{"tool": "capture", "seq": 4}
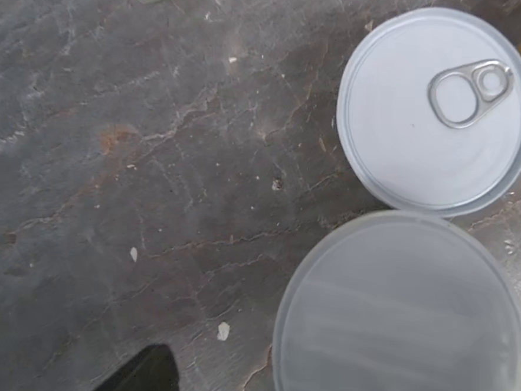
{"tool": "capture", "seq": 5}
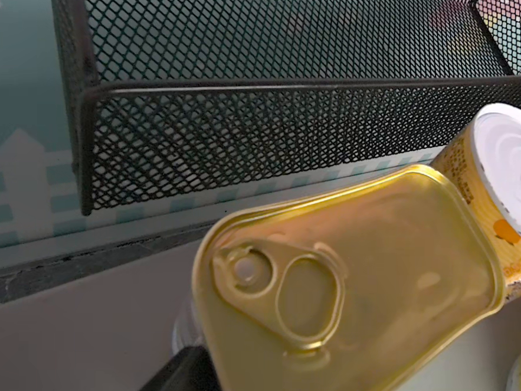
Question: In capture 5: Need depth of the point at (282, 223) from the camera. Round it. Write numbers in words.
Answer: four inches

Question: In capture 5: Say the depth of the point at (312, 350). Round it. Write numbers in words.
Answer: four inches

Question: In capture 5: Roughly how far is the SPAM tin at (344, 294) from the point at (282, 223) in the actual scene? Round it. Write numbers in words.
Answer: one inch

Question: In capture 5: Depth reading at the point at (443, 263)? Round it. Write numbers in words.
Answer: five inches

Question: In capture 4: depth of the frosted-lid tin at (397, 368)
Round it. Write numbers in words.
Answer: five inches

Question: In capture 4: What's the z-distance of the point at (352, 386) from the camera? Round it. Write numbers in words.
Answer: five inches

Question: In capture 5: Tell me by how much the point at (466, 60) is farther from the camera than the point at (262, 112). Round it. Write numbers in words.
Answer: seven inches

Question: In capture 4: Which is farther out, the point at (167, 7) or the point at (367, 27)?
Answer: the point at (167, 7)

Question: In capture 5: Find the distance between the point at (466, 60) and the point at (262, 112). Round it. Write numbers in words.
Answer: eleven inches

